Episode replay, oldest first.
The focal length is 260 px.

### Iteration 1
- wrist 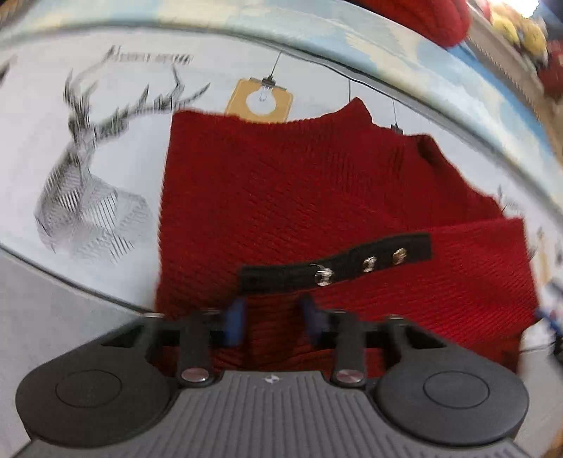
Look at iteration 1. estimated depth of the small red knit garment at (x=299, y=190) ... 19 centimetres

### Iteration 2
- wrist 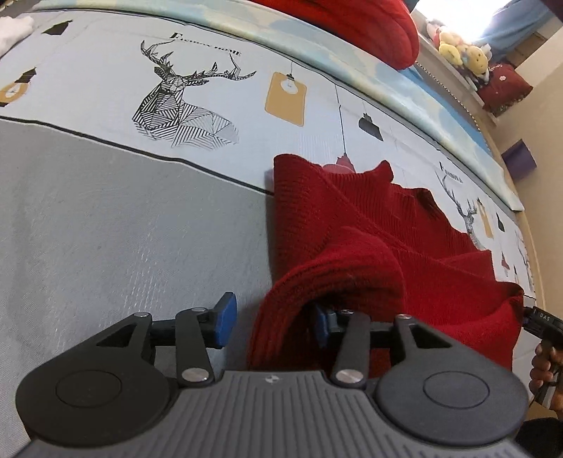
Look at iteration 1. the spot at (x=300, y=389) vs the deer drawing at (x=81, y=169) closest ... the spot at (x=300, y=389)

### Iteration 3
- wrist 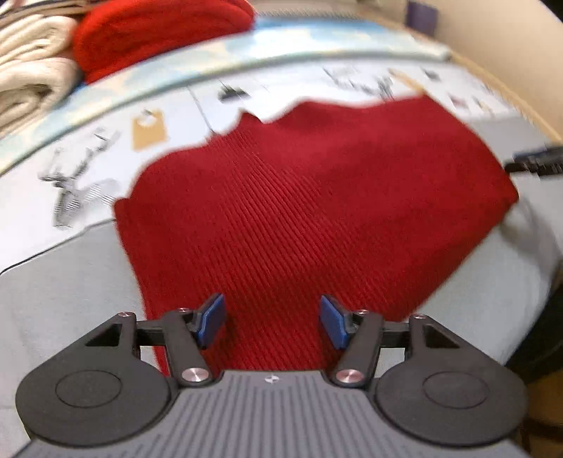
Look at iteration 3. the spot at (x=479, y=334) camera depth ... 19 centimetres
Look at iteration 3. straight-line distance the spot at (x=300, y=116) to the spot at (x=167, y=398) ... 34 centimetres
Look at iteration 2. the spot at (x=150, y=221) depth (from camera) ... 20 centimetres
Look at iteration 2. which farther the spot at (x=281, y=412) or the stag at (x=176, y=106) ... the stag at (x=176, y=106)
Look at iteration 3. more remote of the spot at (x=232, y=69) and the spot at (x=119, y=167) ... the spot at (x=232, y=69)
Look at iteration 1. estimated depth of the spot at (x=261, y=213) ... 17 centimetres
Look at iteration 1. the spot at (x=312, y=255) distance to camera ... 17 centimetres
